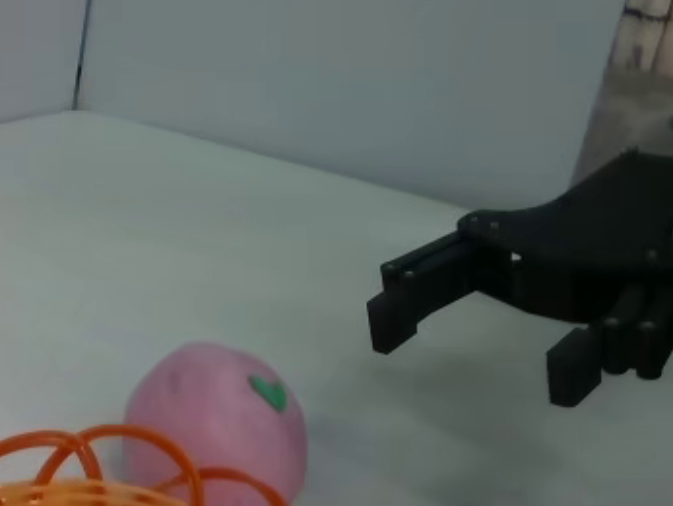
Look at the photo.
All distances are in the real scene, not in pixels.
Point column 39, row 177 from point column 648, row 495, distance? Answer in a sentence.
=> The straight-line distance between point column 39, row 177 and point column 648, row 495 is 0.401 meters.
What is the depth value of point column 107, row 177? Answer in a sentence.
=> As far as I can tell, point column 107, row 177 is 0.713 meters from the camera.
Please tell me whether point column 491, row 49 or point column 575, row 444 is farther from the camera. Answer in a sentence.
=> Of point column 491, row 49 and point column 575, row 444, the camera is farther from point column 491, row 49.
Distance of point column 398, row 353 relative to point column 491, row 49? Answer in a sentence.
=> The segment joining point column 491, row 49 and point column 398, row 353 has a length of 0.333 meters.
